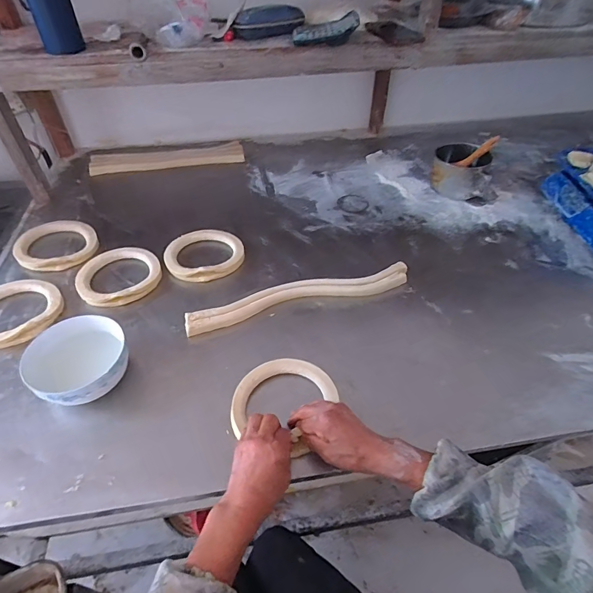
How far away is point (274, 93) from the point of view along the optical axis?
4.263 feet

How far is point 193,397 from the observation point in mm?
632

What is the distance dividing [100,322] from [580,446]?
4.335ft

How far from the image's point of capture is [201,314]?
0.733 metres

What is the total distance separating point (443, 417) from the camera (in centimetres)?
63.2

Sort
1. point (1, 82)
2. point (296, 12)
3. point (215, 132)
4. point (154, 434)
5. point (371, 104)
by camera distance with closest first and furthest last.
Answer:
point (154, 434)
point (1, 82)
point (296, 12)
point (371, 104)
point (215, 132)

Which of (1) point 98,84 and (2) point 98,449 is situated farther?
(1) point 98,84

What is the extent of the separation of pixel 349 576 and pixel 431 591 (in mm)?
233

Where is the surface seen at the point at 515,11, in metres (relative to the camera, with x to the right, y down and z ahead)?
(0.480, -0.624, 0.854)

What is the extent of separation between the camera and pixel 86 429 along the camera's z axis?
1.954 ft

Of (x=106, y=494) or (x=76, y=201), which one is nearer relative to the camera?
(x=106, y=494)

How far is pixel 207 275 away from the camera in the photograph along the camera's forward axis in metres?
0.816

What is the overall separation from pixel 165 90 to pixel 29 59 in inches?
20.35

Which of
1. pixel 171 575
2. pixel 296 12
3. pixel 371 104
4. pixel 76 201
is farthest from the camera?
pixel 371 104

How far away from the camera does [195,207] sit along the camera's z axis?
1013 millimetres

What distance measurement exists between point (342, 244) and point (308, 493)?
73.9cm

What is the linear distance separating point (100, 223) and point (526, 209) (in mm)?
1047

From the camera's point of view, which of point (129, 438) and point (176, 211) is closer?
point (129, 438)

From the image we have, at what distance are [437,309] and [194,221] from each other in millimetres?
602

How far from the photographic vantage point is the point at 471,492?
1.420 ft

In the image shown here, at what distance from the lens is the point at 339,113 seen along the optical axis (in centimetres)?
128.2

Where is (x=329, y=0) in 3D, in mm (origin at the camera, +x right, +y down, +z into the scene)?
(79, -713, 938)

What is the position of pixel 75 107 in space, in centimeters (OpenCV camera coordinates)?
(-69.4, -59.2, 122.2)
